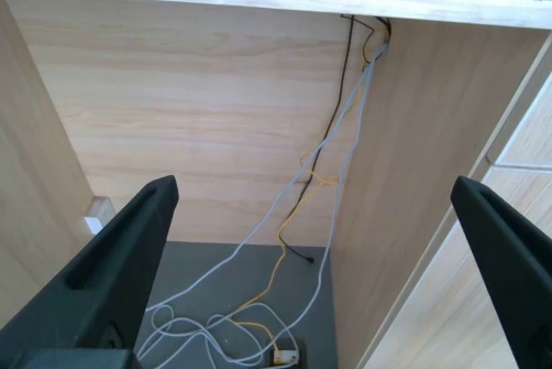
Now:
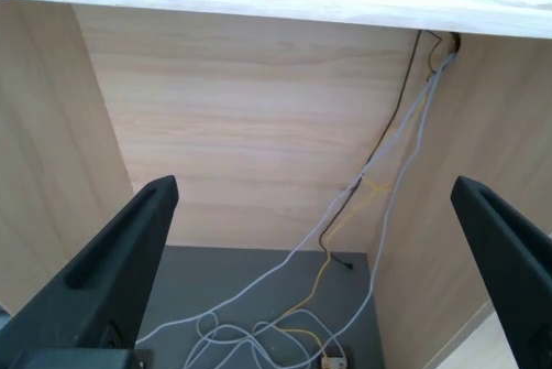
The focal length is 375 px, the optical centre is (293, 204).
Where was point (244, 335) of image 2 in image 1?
[198, 328]
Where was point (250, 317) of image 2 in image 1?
[205, 310]
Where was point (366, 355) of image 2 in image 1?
[320, 348]
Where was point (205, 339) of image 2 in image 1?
[158, 332]
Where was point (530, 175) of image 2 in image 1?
[430, 163]
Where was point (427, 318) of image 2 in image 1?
[364, 310]
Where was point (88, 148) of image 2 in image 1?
[28, 139]
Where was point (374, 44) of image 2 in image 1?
[309, 35]
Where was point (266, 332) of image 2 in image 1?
[221, 324]
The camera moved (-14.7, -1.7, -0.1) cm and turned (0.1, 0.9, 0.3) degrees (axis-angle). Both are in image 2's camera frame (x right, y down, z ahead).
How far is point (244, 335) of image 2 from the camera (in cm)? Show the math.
In image 1: (198, 328)
Lens distortion: small
With the camera's turn undone = (198, 328) rotated by (-0.1, -0.9, -0.3) degrees = (192, 330)
Parallax in x = 192 - 244 = -52 px
Pixels from centre = 192 - 293 = -101 px
Depth = (focal length * move right - pixels from centre * move ahead) / parallax = (375 * (-14.7) - (-101) * (-0.1)) / (-52) = (-5512.5 - 10.1) / (-52) = -5522.6 / (-52) = 106.2 cm
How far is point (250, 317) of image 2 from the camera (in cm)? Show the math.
In image 1: (205, 310)
Lens distortion: small
With the camera's turn undone = (205, 310) rotated by (-0.1, -0.9, -0.3) degrees = (199, 312)
Parallax in x = 199 - 250 = -51 px
Pixels from centre = 199 - 293 = -94 px
Depth = (focal length * move right - pixels from centre * move ahead) / parallax = (375 * (-14.7) - (-94) * (-0.1)) / (-51) = (-5512.5 - 9.4) / (-51) = -5521.9 / (-51) = 108.3 cm
